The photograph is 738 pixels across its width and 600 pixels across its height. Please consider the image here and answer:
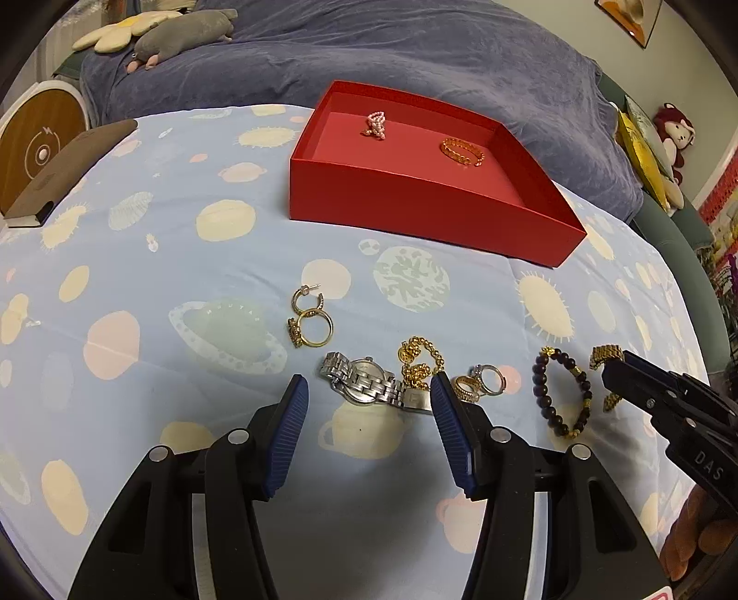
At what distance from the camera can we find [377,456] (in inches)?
4.80

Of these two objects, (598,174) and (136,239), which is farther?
(598,174)

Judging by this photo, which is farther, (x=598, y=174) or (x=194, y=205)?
(x=598, y=174)

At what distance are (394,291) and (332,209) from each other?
2.72 inches

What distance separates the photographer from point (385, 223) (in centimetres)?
19.3

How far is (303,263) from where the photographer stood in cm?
17.1

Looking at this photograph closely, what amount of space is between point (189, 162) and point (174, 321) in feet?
0.58

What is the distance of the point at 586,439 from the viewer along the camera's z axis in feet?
0.47

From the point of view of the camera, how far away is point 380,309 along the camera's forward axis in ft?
0.54

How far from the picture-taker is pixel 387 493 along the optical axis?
113 millimetres

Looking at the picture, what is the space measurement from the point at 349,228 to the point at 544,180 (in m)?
0.22

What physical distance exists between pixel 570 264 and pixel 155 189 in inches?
16.08

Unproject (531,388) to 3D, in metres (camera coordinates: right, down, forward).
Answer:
(0.103, 0.050, 0.158)

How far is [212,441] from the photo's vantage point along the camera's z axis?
10.8cm

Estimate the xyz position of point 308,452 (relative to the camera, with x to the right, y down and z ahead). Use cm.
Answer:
(-2.8, 6.5, 11.7)

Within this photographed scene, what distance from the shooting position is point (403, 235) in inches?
7.97

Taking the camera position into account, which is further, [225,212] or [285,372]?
[225,212]
